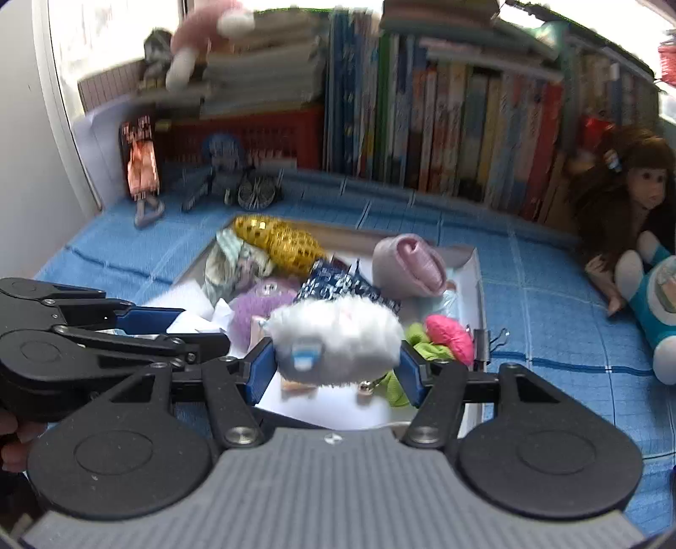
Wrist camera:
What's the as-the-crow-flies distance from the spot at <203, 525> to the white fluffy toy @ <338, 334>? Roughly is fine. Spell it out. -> four inches
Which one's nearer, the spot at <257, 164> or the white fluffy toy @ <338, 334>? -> the white fluffy toy @ <338, 334>
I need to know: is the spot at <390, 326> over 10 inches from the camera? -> no
